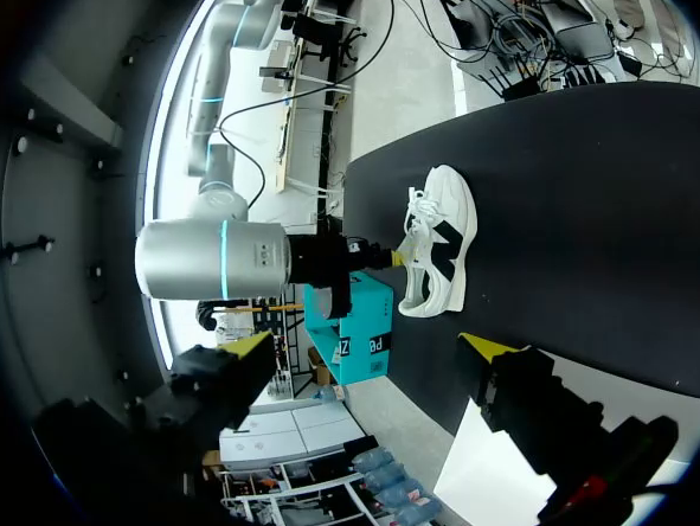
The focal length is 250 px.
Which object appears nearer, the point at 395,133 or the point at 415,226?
the point at 415,226

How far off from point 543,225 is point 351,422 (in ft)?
11.232

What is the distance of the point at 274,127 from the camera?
298.8 centimetres

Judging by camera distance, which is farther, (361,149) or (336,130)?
(336,130)

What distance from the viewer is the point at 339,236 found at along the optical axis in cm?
33.7

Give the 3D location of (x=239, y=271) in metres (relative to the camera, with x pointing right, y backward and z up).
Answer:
(-0.120, -0.254, -0.011)

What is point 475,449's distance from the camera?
0.236 metres

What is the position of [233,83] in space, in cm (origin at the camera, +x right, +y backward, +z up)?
(-171.1, -259.8, 252.3)

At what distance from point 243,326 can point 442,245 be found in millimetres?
3461

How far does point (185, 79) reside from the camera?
7.416 ft

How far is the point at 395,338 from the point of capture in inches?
26.74

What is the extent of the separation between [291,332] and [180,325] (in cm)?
173.0

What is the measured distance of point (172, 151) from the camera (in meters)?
2.485

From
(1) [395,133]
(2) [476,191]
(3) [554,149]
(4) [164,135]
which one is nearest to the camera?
(3) [554,149]

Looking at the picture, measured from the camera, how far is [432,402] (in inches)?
20.73

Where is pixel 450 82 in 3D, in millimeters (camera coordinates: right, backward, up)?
(653, -1229, 1188)

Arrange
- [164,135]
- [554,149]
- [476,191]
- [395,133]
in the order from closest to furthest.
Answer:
[554,149], [476,191], [395,133], [164,135]

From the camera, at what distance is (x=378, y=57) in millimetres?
1984

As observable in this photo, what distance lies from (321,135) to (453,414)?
3.698 meters

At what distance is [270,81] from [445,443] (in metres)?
4.537

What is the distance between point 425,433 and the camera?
1650 mm

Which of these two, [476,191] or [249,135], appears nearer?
[476,191]

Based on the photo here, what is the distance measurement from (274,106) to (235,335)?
3367 millimetres
